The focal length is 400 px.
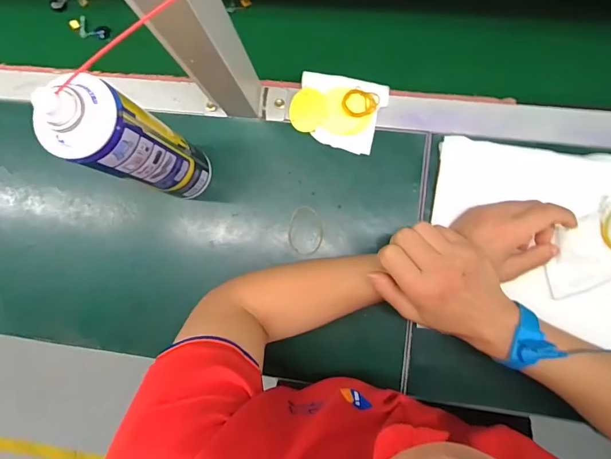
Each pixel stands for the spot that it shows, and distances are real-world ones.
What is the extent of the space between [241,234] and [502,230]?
28.2 centimetres

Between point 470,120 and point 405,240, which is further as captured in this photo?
point 470,120

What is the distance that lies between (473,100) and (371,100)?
0.400ft

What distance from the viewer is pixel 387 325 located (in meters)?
0.445

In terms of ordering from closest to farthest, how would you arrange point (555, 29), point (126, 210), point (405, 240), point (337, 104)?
point (405, 240)
point (337, 104)
point (126, 210)
point (555, 29)

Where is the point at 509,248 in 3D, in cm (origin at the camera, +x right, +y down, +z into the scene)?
(19.1, 1.8, 37.1)

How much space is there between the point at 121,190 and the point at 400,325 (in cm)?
37.8

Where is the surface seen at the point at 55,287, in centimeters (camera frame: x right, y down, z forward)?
(-31.5, 7.3, 49.9)

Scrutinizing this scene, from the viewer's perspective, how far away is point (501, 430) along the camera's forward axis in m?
0.337

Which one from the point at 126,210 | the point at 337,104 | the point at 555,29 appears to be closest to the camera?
the point at 337,104

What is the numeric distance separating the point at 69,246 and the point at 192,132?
0.214 metres

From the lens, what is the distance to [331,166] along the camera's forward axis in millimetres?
465

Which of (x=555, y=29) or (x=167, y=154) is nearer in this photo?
(x=167, y=154)

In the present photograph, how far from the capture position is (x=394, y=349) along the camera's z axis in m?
0.442

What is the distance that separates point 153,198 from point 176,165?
116 mm

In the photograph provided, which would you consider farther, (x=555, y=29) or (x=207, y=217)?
(x=555, y=29)

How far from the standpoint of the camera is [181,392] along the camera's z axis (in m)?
0.261

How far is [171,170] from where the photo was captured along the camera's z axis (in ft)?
1.282

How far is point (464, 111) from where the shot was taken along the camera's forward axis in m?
0.456

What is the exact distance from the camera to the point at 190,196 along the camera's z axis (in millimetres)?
466

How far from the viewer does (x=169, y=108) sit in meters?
0.491

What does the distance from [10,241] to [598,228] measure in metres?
0.696

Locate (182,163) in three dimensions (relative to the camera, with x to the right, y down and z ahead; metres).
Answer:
(-0.125, -0.068, 0.403)
